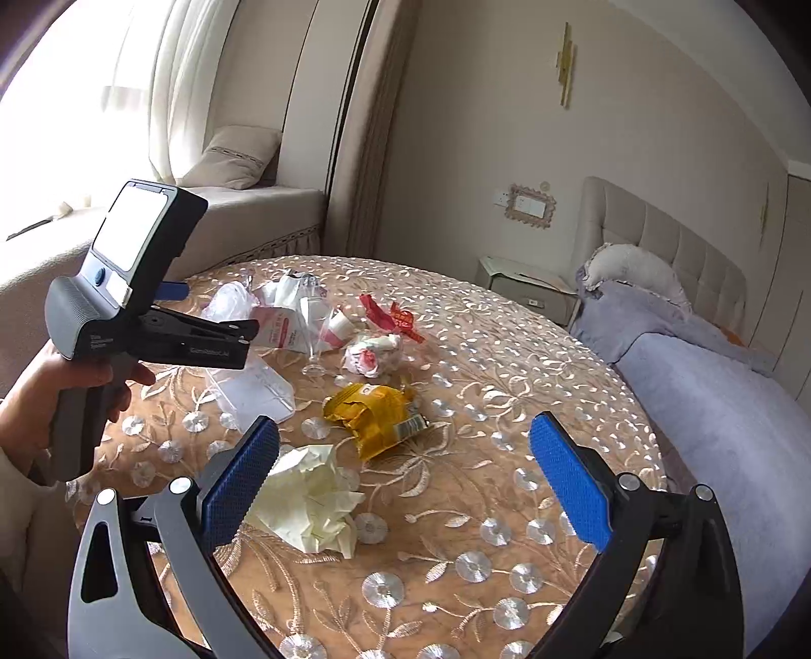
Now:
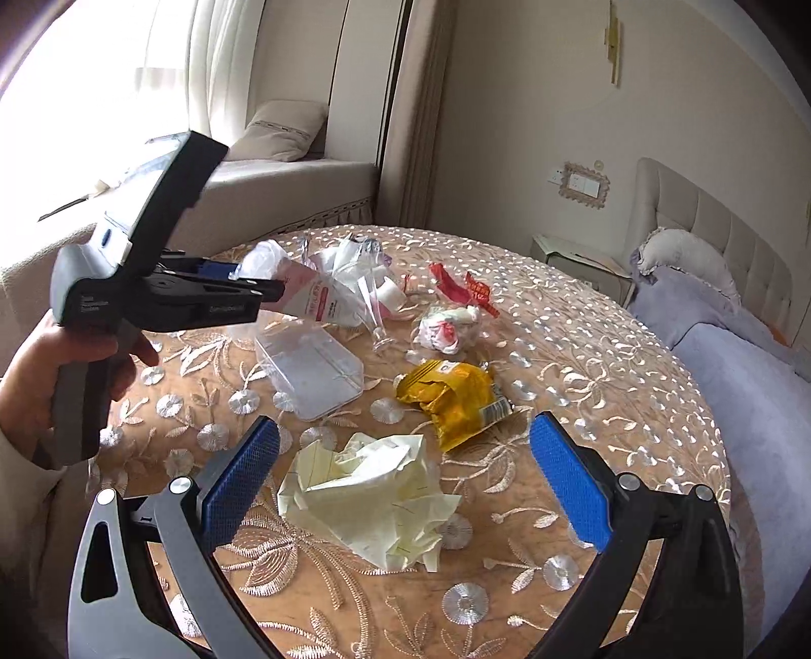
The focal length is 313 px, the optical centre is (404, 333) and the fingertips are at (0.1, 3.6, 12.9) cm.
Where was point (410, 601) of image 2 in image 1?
[334, 586]
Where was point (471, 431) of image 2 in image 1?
[386, 444]
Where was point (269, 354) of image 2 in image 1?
[216, 380]
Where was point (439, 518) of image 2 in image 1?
[344, 509]
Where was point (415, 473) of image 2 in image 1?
[327, 476]
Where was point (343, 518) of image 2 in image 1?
[269, 508]
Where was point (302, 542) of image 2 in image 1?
[245, 536]
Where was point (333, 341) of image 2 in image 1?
[268, 368]
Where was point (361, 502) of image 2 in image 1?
[279, 495]
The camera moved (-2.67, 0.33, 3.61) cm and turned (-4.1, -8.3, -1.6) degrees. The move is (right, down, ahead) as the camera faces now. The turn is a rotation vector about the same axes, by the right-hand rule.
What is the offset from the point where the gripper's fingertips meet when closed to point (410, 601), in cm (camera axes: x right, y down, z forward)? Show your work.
In image 1: (334, 586)
Lens distortion: large, but it mostly cancels out here
With the camera's turn undone = (334, 586) rotated by (4.1, 8.3, 1.6) degrees = (377, 545)
Parallax in y = 545 − 601 = -56 px
Pixels from centre = 545 − 333 = 212 px
Depth = (focal length × move down − pixels from centre × move ahead) / parallax = (313 × 0.33 − 212 × 3.61) / (-56) = (103.29 − 765.32) / (-56) = -662.03 / (-56) = 11.8 cm
Right of the camera ≈ 0.3 cm
Down from the camera ≈ 14.0 cm
Offset = (right, down, depth) − fingertips = (0.3, 14.0, 11.8) − (0.1, 3.6, 12.9) = (0.2, 10.4, -1.1) cm
If I closed now, would that point be between the fingertips? no
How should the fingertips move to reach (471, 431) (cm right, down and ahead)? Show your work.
In image 1: (386, 444)
Lens distortion: too large to triangulate
Depth by eye ≈ 20.1 cm
Right of the camera ≈ 4.5 cm
Down from the camera ≈ 6.6 cm
Offset = (right, down, depth) − fingertips = (4.5, 6.6, 20.1) − (0.1, 3.6, 12.9) = (4.4, 3.0, 7.2) cm
If I closed now, would that point be between the fingertips? no
